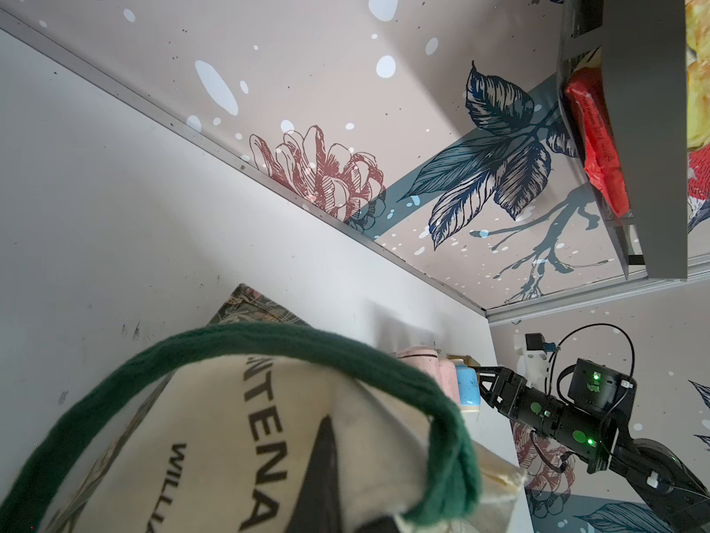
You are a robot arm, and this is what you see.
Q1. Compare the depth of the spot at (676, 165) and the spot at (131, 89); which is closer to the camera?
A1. The spot at (676, 165), I think.

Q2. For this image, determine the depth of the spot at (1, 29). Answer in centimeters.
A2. That's 23.8 cm.

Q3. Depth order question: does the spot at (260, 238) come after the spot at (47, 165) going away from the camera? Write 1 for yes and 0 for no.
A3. 1

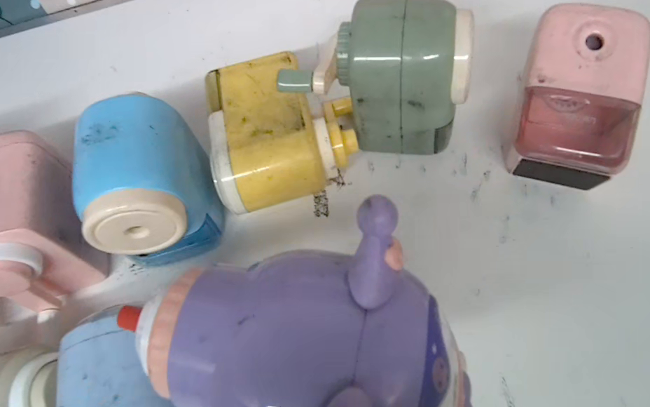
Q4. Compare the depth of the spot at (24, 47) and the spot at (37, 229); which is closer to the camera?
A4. The spot at (37, 229), I think.

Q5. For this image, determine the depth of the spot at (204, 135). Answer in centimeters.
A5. That's 33.7 cm.

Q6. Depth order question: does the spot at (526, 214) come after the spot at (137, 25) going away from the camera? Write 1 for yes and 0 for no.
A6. 0

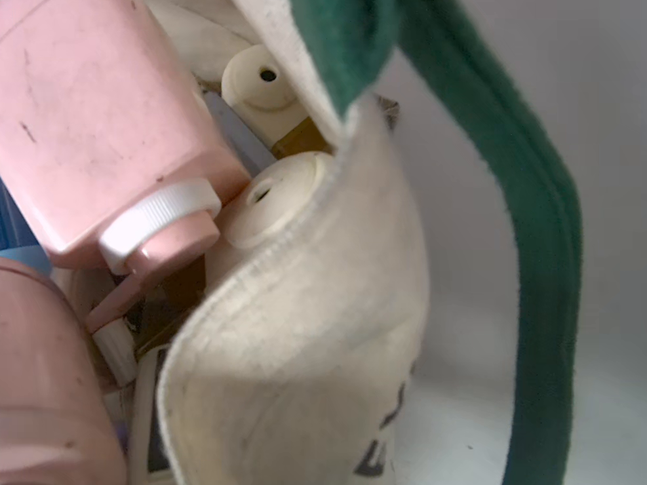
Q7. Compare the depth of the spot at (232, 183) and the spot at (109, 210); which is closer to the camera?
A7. The spot at (109, 210), I think.

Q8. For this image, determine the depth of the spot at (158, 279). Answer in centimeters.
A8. That's 11.8 cm.

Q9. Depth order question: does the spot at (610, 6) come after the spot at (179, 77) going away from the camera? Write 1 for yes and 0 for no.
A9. 1

